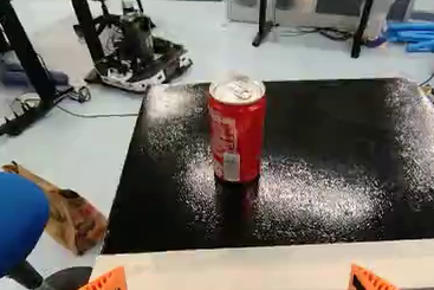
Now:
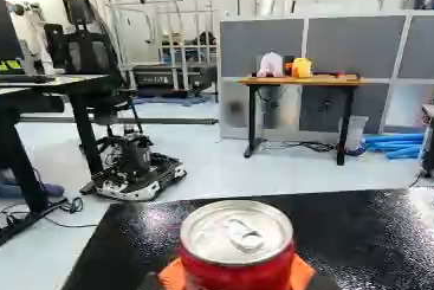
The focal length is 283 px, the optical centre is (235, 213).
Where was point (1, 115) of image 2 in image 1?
out of view
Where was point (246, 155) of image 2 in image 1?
[255, 43]
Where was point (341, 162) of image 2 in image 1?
[356, 54]
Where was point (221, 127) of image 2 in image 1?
[229, 5]
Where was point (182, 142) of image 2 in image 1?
[186, 25]
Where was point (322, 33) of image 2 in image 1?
out of view
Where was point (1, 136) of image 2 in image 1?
[1, 16]
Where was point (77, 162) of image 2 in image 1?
[75, 47]
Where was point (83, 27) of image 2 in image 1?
out of view
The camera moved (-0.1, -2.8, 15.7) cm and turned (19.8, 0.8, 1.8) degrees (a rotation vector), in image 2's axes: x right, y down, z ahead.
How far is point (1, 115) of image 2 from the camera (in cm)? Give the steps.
Match in image 1: out of view, so can't triangulate
Depth ~ 143.6 cm
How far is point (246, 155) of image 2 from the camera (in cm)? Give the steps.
Match in image 1: (255, 43)
Lens distortion: small
Without the rotation = (255, 43) rotated by (-19.8, -0.8, -1.8) degrees = (245, 157)
Parallax in y = 157 - 155 = 2 px, too small to triangulate
Depth ~ 282.2 cm
